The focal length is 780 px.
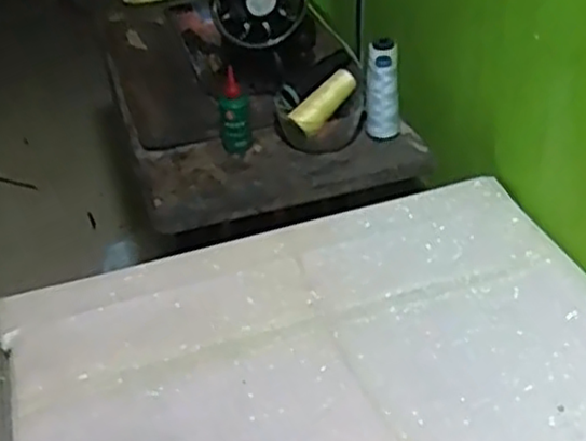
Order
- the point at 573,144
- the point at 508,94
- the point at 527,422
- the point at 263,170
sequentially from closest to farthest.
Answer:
the point at 527,422 → the point at 573,144 → the point at 508,94 → the point at 263,170

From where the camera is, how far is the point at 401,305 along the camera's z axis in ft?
2.654

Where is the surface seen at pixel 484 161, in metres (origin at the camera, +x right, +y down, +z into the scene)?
(0.239, -0.073, 0.977)

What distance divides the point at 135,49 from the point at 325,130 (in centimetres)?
38.9

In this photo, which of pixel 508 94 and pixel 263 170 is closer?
pixel 508 94

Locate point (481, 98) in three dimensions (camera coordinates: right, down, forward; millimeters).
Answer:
(234, -151, 971)

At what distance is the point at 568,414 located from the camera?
2.277 ft

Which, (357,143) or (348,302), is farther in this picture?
(357,143)

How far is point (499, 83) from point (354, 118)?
0.195 m

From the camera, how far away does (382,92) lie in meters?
1.026

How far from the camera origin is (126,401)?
29.21 inches

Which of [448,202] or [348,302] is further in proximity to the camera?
[448,202]

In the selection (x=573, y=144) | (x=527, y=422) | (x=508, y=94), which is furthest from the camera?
(x=508, y=94)

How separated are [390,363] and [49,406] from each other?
328mm

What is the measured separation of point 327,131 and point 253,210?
0.490 ft

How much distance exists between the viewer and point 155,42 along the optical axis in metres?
1.237

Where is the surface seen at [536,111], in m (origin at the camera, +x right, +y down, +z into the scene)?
(0.267, -0.119, 0.857)

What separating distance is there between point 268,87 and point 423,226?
383 mm

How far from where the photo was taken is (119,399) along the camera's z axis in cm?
74.4

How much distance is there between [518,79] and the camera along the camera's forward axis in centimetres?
88.8

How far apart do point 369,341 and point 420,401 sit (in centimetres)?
8.7

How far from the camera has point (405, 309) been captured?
804 millimetres

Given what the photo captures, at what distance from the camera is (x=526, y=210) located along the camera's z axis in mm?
894
